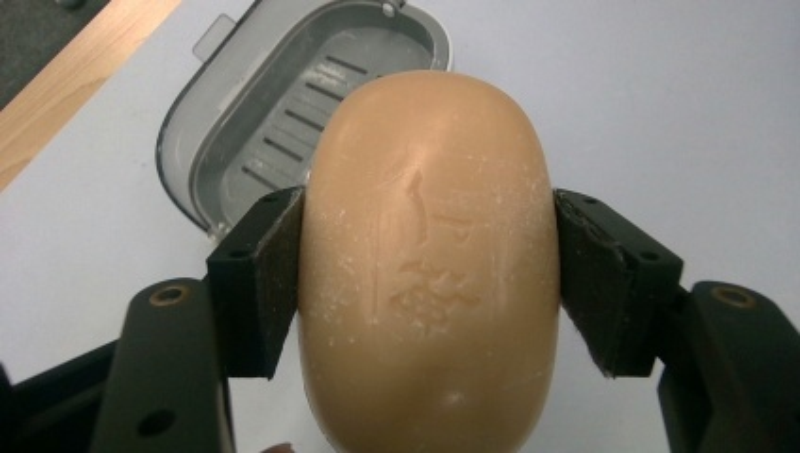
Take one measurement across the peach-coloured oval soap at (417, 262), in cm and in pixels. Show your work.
Real span ~ 5.8 cm
Opposite edges: (300, 262), (557, 262)
Span in the image = 557 - 300 = 257 px
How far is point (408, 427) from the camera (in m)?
0.08
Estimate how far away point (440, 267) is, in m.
0.08
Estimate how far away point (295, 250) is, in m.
0.09
